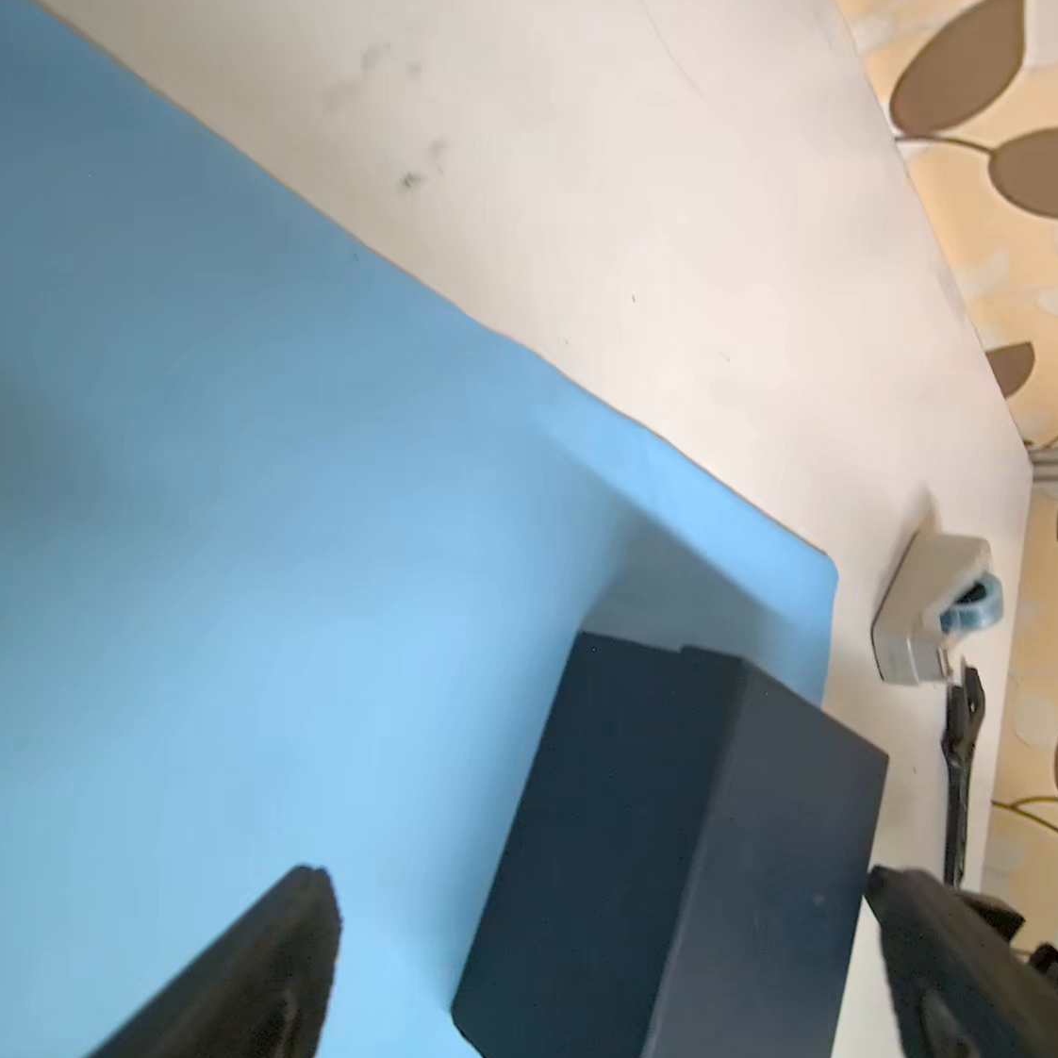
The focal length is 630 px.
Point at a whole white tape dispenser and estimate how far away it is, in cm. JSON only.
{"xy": [940, 604], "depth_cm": 43.9}
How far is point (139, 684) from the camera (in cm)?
14.3
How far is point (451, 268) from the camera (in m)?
0.20
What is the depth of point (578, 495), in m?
0.24
